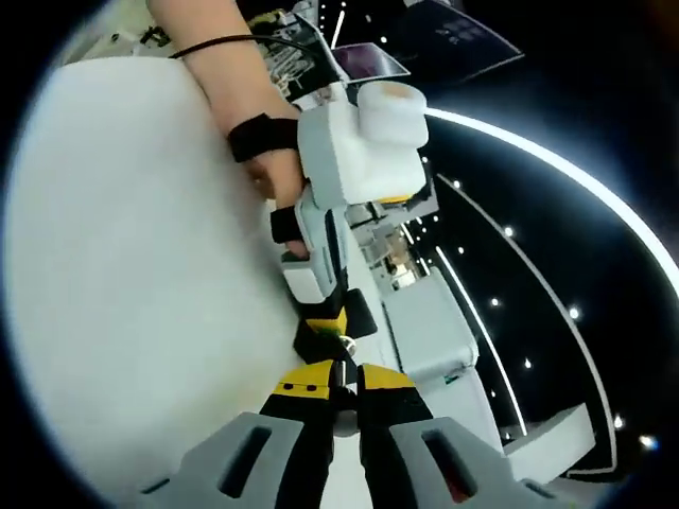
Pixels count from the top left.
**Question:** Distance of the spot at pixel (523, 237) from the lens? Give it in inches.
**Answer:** The distance from the camera to the spot at pixel (523, 237) is 103.1 inches.

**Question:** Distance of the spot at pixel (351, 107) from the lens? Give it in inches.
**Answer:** The distance from the camera to the spot at pixel (351, 107) is 4.2 inches.

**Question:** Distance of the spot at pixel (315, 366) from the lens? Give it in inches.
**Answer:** The distance from the camera to the spot at pixel (315, 366) is 4.1 inches.

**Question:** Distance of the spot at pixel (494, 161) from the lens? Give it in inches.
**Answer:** The distance from the camera to the spot at pixel (494, 161) is 105.8 inches.

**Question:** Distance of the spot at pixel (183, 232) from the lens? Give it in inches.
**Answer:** The distance from the camera to the spot at pixel (183, 232) is 3.2 inches.

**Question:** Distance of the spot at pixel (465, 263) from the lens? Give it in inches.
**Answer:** The distance from the camera to the spot at pixel (465, 263) is 187.5 inches.

